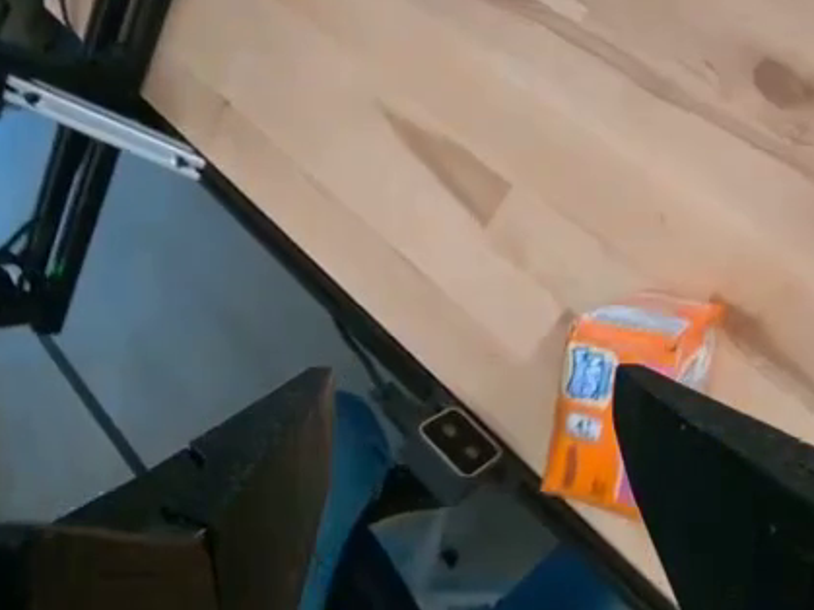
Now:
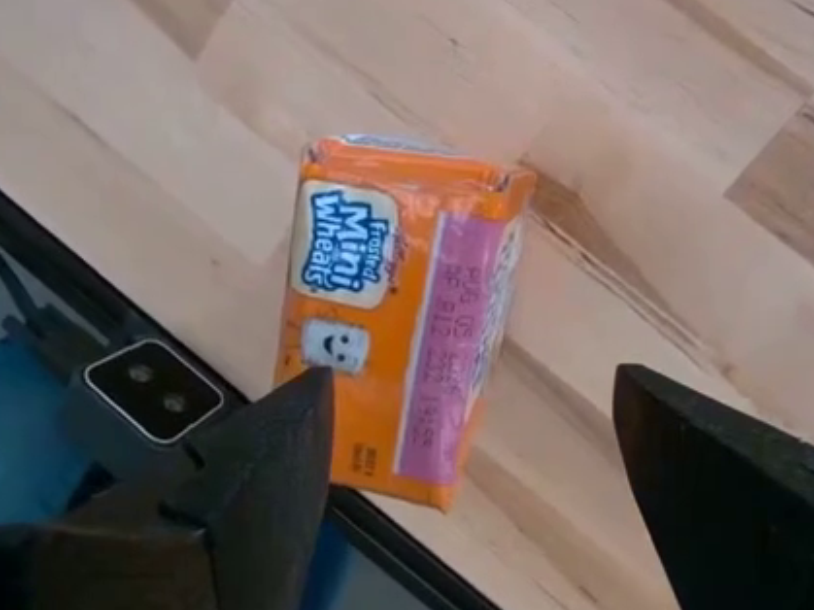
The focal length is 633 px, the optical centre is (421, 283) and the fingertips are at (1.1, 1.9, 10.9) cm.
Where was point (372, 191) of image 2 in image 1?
[605, 348]
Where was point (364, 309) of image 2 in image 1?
[598, 407]
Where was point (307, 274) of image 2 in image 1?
[570, 389]
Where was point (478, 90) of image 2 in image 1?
[681, 248]
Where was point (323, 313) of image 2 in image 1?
[578, 409]
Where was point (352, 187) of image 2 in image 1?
[594, 346]
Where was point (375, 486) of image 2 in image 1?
[604, 504]
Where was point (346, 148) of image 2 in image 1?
[592, 323]
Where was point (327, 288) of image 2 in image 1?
[580, 396]
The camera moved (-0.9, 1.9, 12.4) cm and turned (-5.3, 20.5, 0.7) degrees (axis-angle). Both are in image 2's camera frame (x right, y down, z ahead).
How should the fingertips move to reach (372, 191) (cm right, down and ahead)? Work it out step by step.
Match in image 1: (605, 348)
Lens distortion: small
Corrected for the turn = (605, 348) rotated by (5.3, -20.5, -0.7) degrees = (373, 286)
Shift in y = 286 - 191 = 95 px
Pixels from centre = 286 - 283 = 3 px
Depth = (focal length * move down - pixels from centre * move ahead) / shift = (633 * 1.9 - 3 * 12.4) / 95 = (1202.7 - 37.2) / 95 = 1165.5 / 95 = 12.3 cm
Right of the camera = (x - centre x) * depth / focal length = (372 - 421) * 12.3 / 633 = -1.0 cm
Down from the camera = (y - centre y) * depth / focal length = (191 - 283) * 12.3 / 633 = -1.8 cm
From the fingertips = (right, down, depth) - fingertips = (-1.0, -1.8, 12.3) - (1.1, 1.9, 10.9) = (-2.1, -3.7, 1.4) cm
Is that point where the fingertips would close? no
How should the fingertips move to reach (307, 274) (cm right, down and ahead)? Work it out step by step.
Match in image 1: (570, 389)
Lens distortion: small
Corrected for the turn = (570, 389) rotated by (5.3, -20.5, -0.7) degrees = (341, 327)
Shift in y = 327 - 274 = 53 px
Pixels from centre = 327 - 283 = 44 px
Depth = (focal length * move down - pixels from centre * move ahead) / shift = (633 * 1.9 - 44 * 12.4) / 53 = (1202.7 - 545.6) / 53 = 657.1 / 53 = 12.4 cm
Right of the camera = (x - centre x) * depth / focal length = (307 - 421) * 12.4 / 633 = -2.2 cm
Down from the camera = (y - centre y) * depth / focal length = (274 - 283) * 12.4 / 633 = -0.2 cm
From the fingertips = (right, down, depth) - fingertips = (-2.2, -0.2, 12.4) - (1.1, 1.9, 10.9) = (-3.3, -2.1, 1.5) cm
Is that point where the fingertips would close? no
